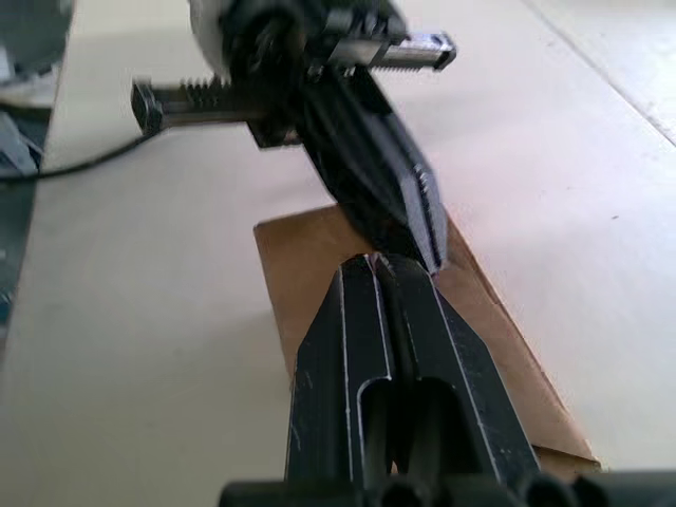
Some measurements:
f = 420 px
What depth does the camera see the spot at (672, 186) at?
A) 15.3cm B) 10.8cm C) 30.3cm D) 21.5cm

D) 21.5cm

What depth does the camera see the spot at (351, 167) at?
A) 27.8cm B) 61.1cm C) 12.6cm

C) 12.6cm

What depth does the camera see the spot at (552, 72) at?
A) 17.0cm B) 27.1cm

B) 27.1cm

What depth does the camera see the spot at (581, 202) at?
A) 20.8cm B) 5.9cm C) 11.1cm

A) 20.8cm

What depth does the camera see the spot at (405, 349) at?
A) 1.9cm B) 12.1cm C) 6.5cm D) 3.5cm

C) 6.5cm

